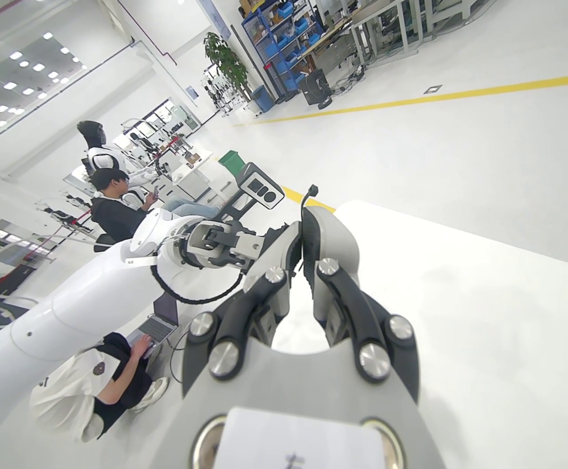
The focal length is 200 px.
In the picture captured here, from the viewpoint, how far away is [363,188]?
162.4 centimetres

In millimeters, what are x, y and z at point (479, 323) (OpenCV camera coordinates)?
(251, 146, 279)

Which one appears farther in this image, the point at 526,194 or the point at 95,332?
the point at 526,194

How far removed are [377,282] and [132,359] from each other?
1.69 meters

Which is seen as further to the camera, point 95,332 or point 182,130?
point 182,130

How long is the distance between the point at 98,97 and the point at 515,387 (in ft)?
23.67

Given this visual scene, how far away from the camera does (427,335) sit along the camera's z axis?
0.30m

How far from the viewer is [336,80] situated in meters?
3.63

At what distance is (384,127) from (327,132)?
81.1cm

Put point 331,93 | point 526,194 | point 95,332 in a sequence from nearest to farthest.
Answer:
point 95,332 → point 526,194 → point 331,93

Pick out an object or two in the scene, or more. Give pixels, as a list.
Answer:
- zip tie (313, 191)

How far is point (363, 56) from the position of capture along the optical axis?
3403mm

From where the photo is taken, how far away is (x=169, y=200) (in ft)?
6.99

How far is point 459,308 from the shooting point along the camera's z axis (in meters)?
0.30

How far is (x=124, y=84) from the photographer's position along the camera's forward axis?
4.70m

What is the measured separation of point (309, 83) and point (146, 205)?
3.03 metres

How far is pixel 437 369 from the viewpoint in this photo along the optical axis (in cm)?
27.1

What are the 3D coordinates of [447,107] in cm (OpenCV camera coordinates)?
(127.1, -97.5, 172.3)
